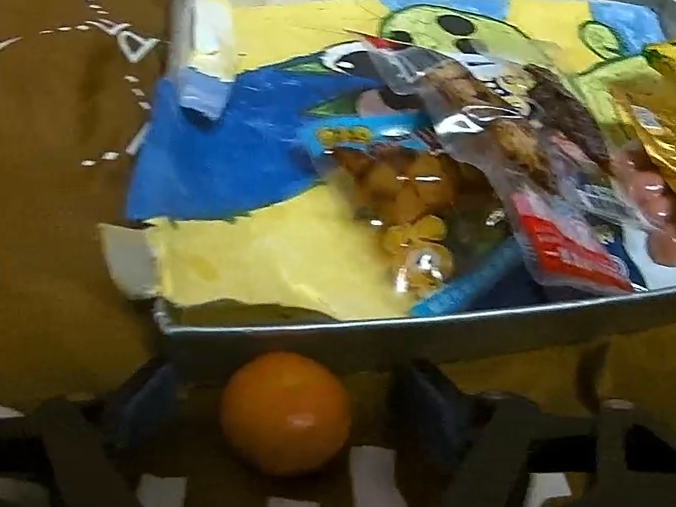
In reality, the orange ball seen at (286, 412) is 0.031 meters wide.
